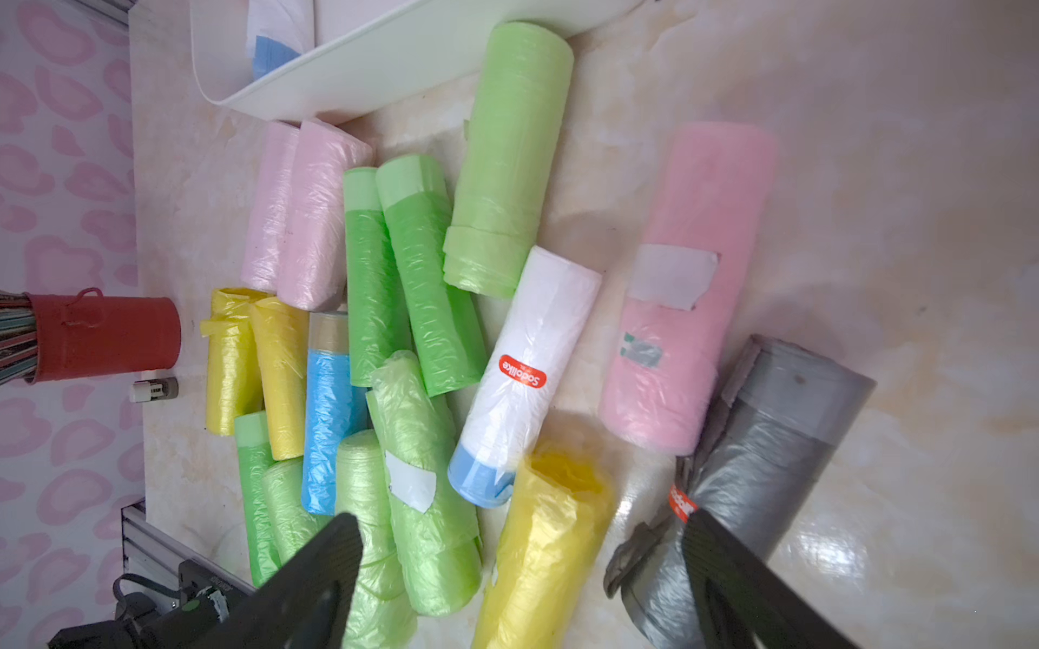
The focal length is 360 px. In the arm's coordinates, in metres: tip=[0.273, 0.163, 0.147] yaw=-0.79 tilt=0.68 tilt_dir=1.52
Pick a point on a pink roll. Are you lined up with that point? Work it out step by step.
Pink roll: at (701, 228)
Where the gripper would land if lowered vertically: (627, 424)
Offset right in the picture ≈ 0.040 m
Offset up in the picture ≈ 0.090 m
Picture right, in the arm's axes = (cos(yaw), sin(yaw)) = (cos(-0.79), sin(-0.79)) = (0.704, -0.710)
Picture up, in the arm's axes = (-sin(yaw), cos(yaw)) = (0.710, 0.704)
Move = offset right × picture right + offset up × picture up = 0.040 × (0.704, -0.710) + 0.090 × (0.710, 0.704) = (0.092, 0.035) m
Target = tip + move = (0.273, 0.163) + (0.092, 0.035) = (0.365, 0.198) m
Length of the move = √(0.092² + 0.035²) = 0.098 m
Lined up (within 0.02 m)? 0.098 ≥ 0.02, so no
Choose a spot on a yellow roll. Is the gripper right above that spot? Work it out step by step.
Yellow roll: at (560, 510)
Where the gripper would land if lowered vertically: (627, 424)
Offset right in the picture ≈ -0.025 m
Offset up in the picture ≈ -0.035 m
Picture right, in the arm's axes = (cos(yaw), sin(yaw)) = (cos(-0.79), sin(-0.79)) = (0.704, -0.710)
Picture up, in the arm's axes = (-sin(yaw), cos(yaw)) = (0.710, 0.704)
Move = offset right × picture right + offset up × picture up = -0.025 × (0.704, -0.710) + (-0.035) × (0.710, 0.704) = (-0.042, -0.007) m
Target = tip + move = (0.273, 0.163) + (-0.042, -0.007) = (0.231, 0.156) m
Length of the move = √((-0.042)² + (-0.007)²) = 0.043 m
Lined up (within 0.02 m)? 0.043 ≥ 0.02, so no
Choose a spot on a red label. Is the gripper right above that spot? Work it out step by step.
Red label: at (517, 370)
Where the gripper would land if lowered vertically: (627, 424)
Offset right in the picture ≈ -0.050 m
Offset up in the picture ≈ 0.030 m
Picture right, in the arm's axes = (cos(yaw), sin(yaw)) = (cos(-0.79), sin(-0.79)) = (0.704, -0.710)
Picture up, in the arm's axes = (-sin(yaw), cos(yaw)) = (0.710, 0.704)
Move = offset right × picture right + offset up × picture up = -0.050 × (0.704, -0.710) + 0.030 × (0.710, 0.704) = (-0.014, 0.057) m
Target = tip + move = (0.273, 0.163) + (-0.014, 0.057) = (0.259, 0.220) m
Length of the move = √((-0.014)² + 0.057²) = 0.059 m
Lined up (within 0.02 m)? 0.059 ≥ 0.02, so no
